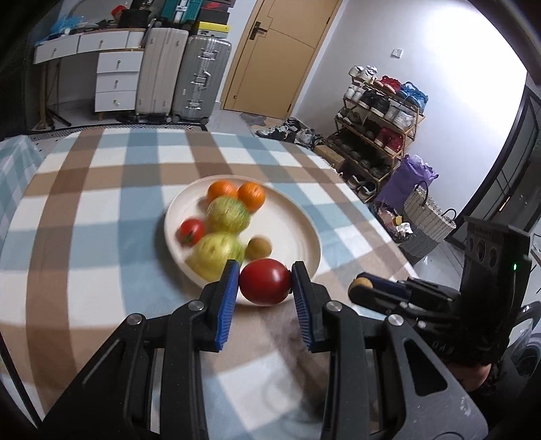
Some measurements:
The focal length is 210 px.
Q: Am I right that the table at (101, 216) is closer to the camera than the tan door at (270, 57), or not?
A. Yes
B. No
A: A
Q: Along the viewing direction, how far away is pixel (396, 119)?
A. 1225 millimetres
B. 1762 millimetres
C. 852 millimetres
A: A
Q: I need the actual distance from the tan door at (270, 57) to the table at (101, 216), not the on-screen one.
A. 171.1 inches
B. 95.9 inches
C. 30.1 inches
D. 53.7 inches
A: B
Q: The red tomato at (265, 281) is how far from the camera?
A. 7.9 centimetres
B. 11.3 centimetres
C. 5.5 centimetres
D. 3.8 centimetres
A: B
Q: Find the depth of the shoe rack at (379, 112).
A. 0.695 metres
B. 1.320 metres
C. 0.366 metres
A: B
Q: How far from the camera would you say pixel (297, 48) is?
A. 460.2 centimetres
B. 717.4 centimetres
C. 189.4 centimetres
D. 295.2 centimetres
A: C
